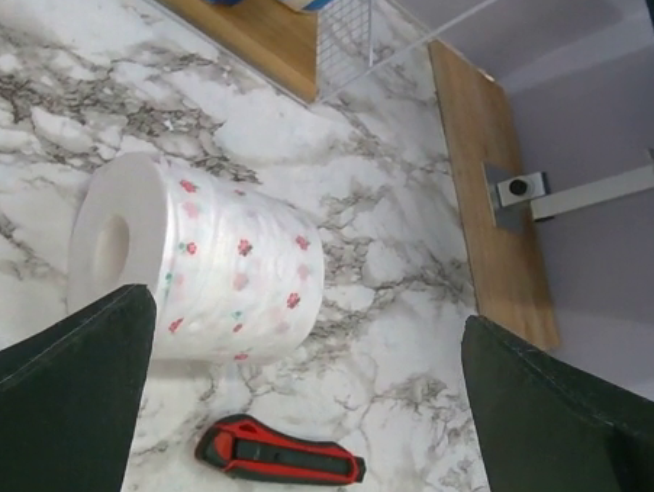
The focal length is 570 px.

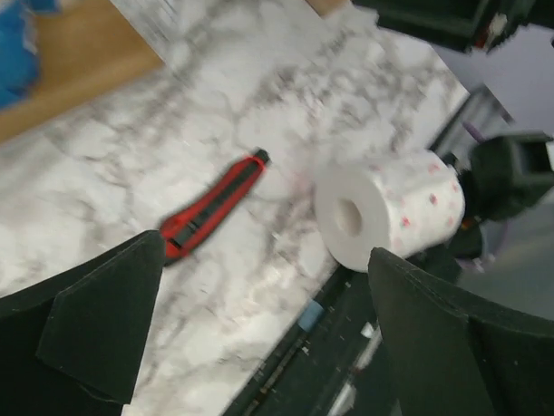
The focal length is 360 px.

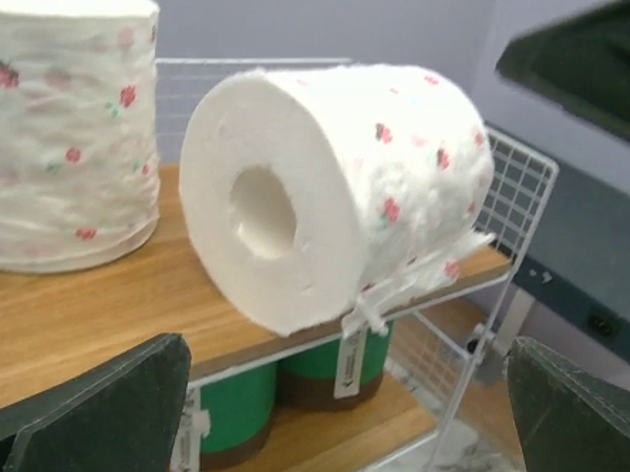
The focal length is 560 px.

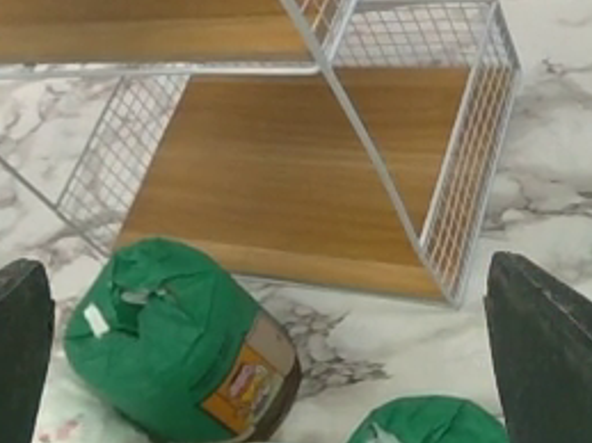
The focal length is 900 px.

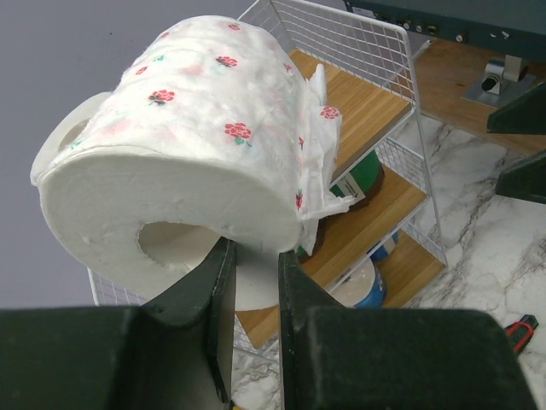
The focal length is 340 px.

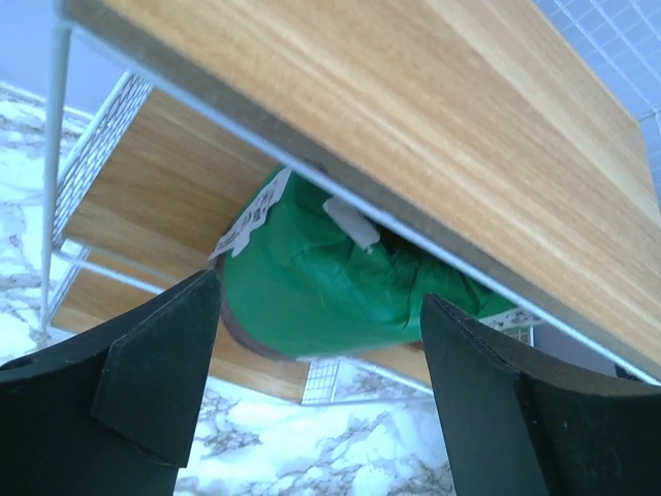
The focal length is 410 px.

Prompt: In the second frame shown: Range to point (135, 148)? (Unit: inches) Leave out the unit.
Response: 13.4

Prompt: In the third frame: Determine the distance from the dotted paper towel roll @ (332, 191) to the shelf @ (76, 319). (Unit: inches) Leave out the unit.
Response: 5.0

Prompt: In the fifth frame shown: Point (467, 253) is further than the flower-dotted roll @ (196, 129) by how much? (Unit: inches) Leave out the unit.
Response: 19.0

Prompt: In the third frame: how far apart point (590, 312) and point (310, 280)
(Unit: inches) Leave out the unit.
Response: 16.3

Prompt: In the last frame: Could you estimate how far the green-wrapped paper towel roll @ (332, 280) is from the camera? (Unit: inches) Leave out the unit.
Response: 6.3

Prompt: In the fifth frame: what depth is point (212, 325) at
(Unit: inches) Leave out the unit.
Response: 3.3

